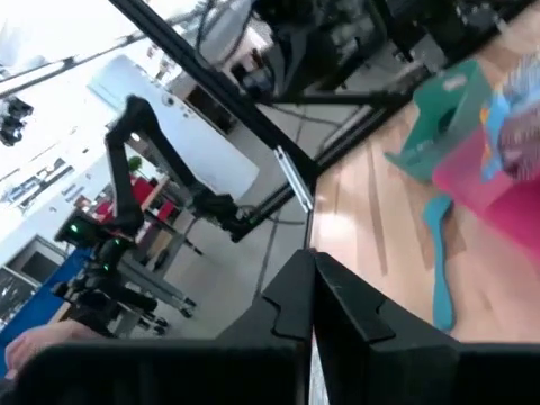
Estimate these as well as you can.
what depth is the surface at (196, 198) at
0.865 m

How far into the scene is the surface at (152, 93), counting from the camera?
4.297 m

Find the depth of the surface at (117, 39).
4.390 m

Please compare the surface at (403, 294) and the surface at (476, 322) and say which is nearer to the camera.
the surface at (476, 322)

